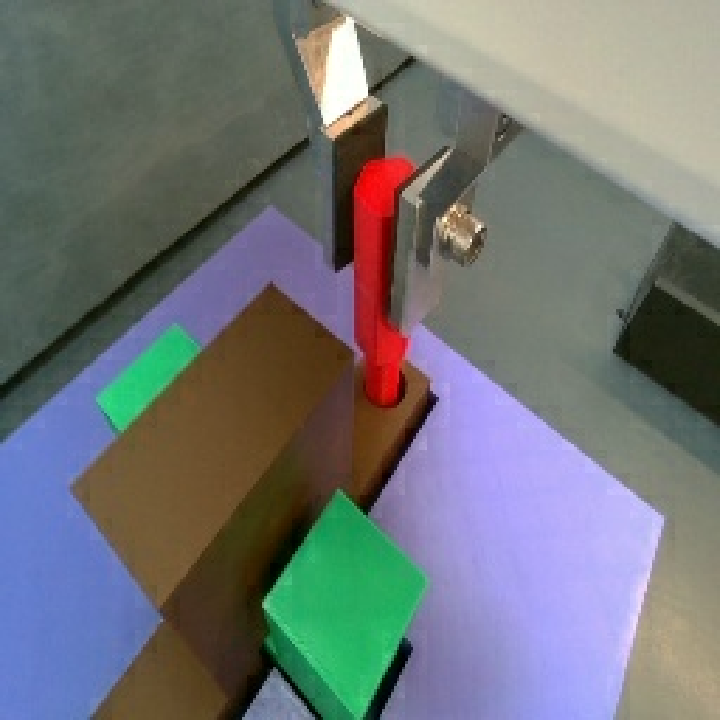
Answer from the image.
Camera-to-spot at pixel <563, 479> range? 18.5 cm
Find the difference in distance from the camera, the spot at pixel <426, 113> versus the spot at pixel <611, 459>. 17.0 cm
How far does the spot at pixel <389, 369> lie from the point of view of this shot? 17.5 cm
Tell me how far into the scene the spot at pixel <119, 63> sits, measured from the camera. 28.7 cm
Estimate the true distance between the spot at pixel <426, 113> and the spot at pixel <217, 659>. 40.5 cm
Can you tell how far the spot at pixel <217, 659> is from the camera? 11.0 cm
